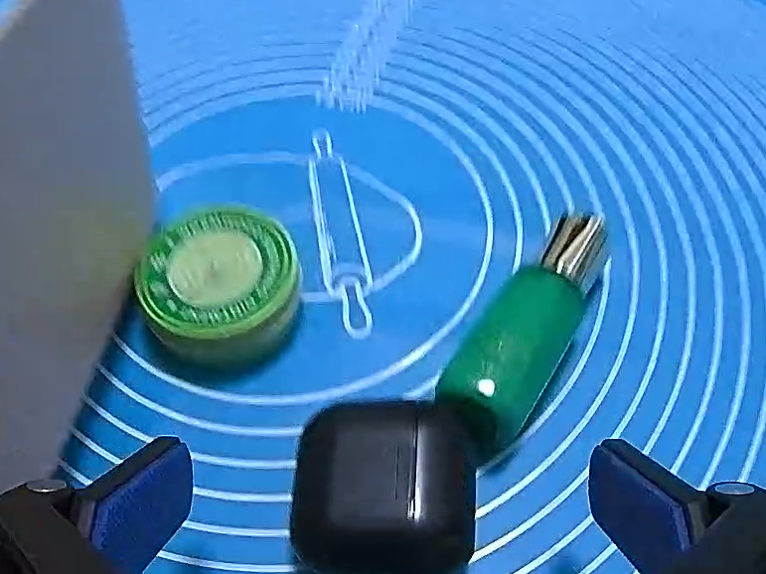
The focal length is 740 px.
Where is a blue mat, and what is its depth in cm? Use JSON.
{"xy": [753, 376], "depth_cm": 21.2}
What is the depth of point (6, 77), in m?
0.125
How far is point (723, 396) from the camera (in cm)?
20.8
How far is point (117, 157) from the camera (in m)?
0.189
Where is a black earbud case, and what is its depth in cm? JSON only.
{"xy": [382, 508], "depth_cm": 16.1}
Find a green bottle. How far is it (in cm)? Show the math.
Pixel: (516, 342)
Edges: (488, 302), (568, 353)
Size in pixels = sqrt((568 - 488)**2 + (353 - 302)**2) = 95 px
True size ~ 2.6 cm
Distance from the camera = focal length * true size / size in pixels = 740 * 2.6 / 95 = 20.3 cm
